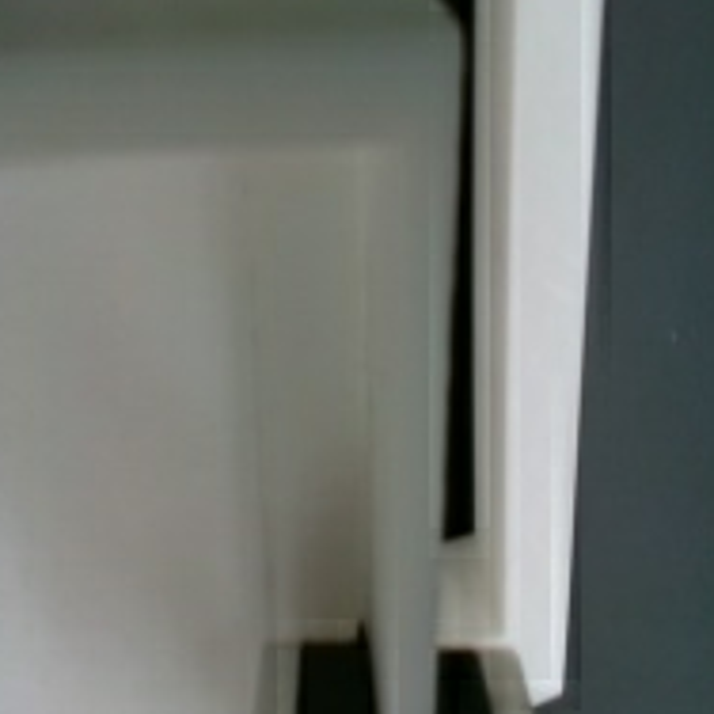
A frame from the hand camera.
**Question:** Depth estimate for pixel (586, 32), please. I need it in meters. No need to be exact. Leave out the unit.
**Answer:** 0.14

**Question:** Work out how far pixel (586, 32) is from pixel (651, 294). I need it in meters. No need to be exact. Leave out the unit.
**Answer:** 0.08

**Question:** Which of these two is further from the camera: pixel (620, 339), pixel (499, 108)?
**Answer:** pixel (620, 339)

**Question:** Let me know the depth of pixel (696, 309). I need it in meters. No need to be exact. Leave out the unit.
**Answer:** 0.20

**Question:** how far between pixel (620, 339) and pixel (560, 5)
I need it in meters. No need to be exact. Leave out the unit.
**Answer:** 0.08

**Question:** camera distance: pixel (651, 294) less than pixel (579, 127)?
**Answer:** no

